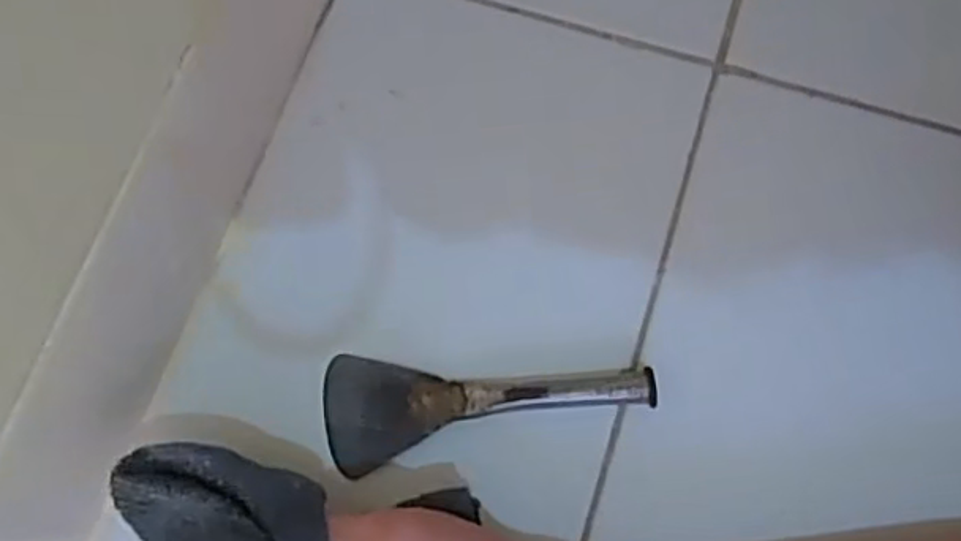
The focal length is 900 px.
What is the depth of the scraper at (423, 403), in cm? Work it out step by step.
Opposite edges: (324, 407), (654, 407)
Real size: about 14.3 cm
Size in the image = 654 - 324 = 330 px
Depth = focal length * real size / size in the image = 900 * 14.3 / 330 = 39.0 cm
